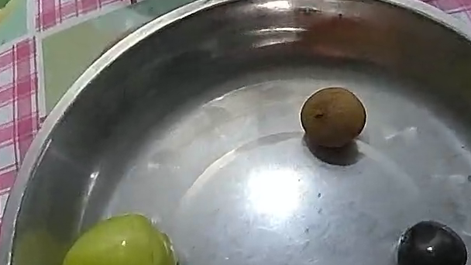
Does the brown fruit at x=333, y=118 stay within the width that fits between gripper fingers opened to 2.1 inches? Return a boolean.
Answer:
true
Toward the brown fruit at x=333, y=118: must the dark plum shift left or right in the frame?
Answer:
left
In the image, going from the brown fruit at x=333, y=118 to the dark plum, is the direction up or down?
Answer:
down
